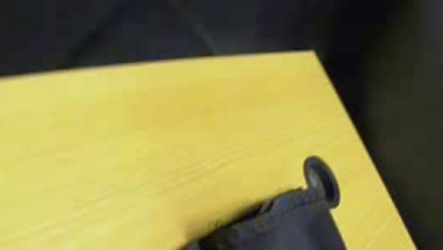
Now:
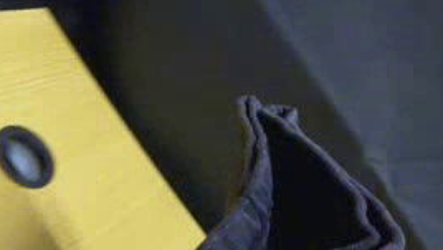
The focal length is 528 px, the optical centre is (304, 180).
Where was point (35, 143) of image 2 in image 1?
[325, 172]
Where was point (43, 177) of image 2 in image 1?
[330, 201]
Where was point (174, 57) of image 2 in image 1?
[424, 112]
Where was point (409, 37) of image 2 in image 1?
out of view
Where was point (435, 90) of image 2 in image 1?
out of view
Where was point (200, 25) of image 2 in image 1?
out of view
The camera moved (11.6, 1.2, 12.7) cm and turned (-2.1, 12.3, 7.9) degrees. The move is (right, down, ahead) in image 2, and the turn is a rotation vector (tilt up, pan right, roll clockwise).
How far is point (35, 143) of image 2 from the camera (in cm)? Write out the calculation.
In image 1: (325, 172)
Lens distortion: too large to triangulate
Depth by eye ≈ 36.6 cm
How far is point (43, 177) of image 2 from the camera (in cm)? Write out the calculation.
In image 1: (330, 201)
Lens distortion: too large to triangulate
Depth by eye ≈ 35.7 cm
